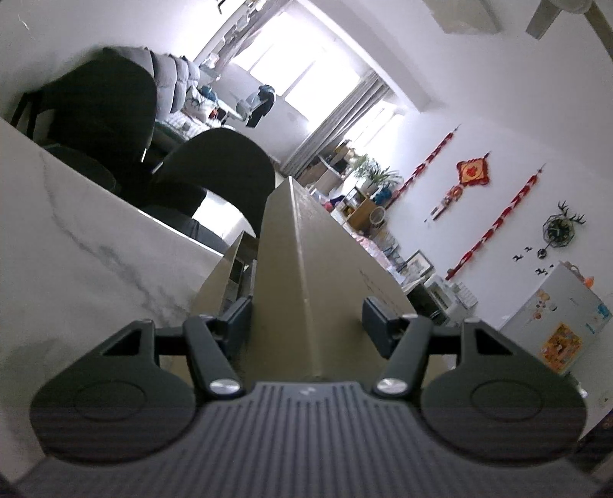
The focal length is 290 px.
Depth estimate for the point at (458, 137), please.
~9.8 feet
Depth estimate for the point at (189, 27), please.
~5.2 feet
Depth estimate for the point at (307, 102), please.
~13.9 feet
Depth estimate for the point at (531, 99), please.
~5.6 feet
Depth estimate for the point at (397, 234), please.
~10.1 feet
